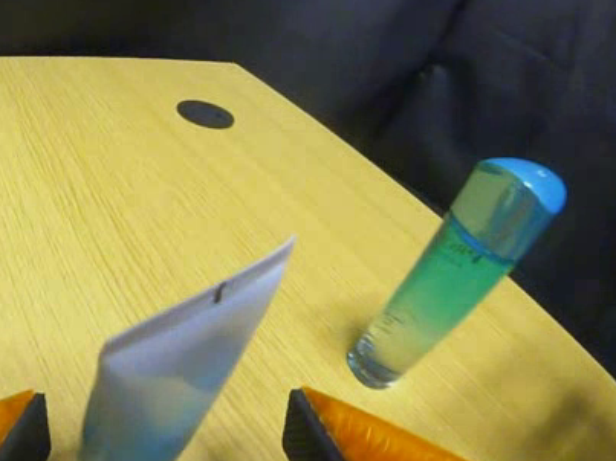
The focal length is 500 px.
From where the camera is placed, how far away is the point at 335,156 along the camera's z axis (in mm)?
468

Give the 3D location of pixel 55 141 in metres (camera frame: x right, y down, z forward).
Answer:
(-0.172, -0.071, 0.300)

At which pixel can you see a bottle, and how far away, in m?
(457, 272), 0.199 m

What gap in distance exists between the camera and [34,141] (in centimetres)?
29.1

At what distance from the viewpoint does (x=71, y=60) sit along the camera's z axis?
1.362 feet

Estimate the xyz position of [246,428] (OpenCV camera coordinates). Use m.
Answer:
(-0.022, 0.097, 0.196)

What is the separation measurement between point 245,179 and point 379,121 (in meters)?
0.57

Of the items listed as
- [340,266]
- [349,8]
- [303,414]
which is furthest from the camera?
[349,8]

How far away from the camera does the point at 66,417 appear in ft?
0.53

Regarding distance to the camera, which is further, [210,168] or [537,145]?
[537,145]

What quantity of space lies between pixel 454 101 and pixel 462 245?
2.171 feet

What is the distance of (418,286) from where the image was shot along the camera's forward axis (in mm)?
215

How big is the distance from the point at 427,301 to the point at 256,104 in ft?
1.16

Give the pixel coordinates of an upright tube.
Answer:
(178, 379)

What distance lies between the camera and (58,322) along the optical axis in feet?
0.63

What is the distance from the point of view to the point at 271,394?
0.711 feet

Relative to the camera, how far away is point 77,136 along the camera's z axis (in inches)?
12.47

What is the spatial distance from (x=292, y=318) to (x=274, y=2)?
1.513ft

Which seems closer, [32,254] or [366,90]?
[32,254]
